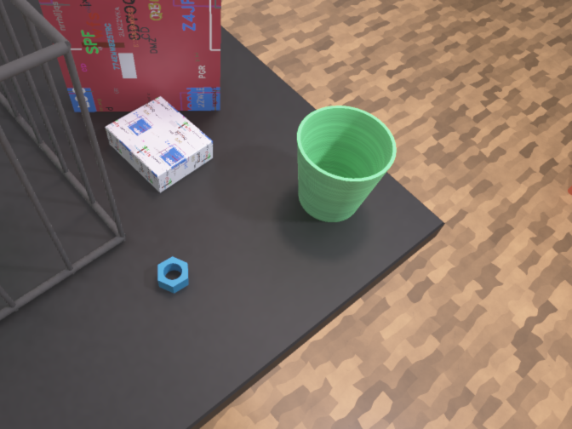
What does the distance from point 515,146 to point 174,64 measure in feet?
4.693

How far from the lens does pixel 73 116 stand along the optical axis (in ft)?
1.734

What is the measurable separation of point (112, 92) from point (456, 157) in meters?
1.286

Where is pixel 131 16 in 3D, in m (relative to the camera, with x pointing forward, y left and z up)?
(0.446, 0.141, 0.181)

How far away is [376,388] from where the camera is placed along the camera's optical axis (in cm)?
113.8

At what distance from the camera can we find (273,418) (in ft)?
3.522

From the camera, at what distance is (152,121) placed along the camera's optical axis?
0.501 meters

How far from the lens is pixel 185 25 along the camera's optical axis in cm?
46.1

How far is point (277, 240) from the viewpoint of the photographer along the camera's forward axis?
1.551 feet

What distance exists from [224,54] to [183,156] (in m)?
0.196

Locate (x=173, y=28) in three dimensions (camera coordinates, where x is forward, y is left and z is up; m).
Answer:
(0.462, 0.107, 0.176)

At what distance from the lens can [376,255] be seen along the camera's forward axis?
0.477 m

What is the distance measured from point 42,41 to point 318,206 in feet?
1.319

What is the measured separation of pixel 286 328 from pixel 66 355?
180mm

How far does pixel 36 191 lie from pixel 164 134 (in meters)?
0.135

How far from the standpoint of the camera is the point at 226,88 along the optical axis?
1.905 feet

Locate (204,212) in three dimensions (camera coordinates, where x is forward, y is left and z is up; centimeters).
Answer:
(48.0, 8.0, 0.2)

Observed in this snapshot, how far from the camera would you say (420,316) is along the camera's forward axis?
49.33 inches
